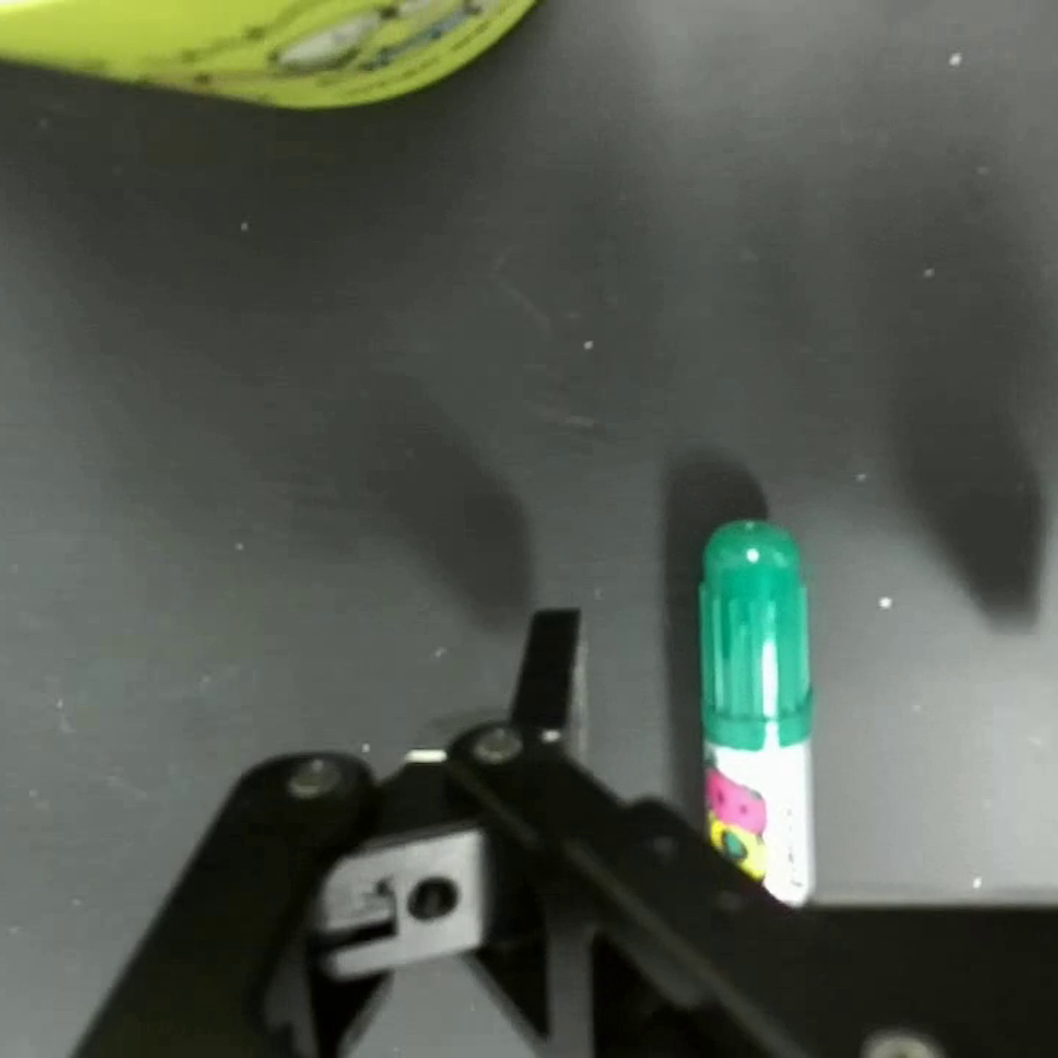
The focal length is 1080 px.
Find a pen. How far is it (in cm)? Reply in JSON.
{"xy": [754, 648], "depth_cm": 16.2}
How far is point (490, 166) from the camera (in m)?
0.154
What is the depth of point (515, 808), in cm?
10.7
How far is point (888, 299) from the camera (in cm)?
16.2
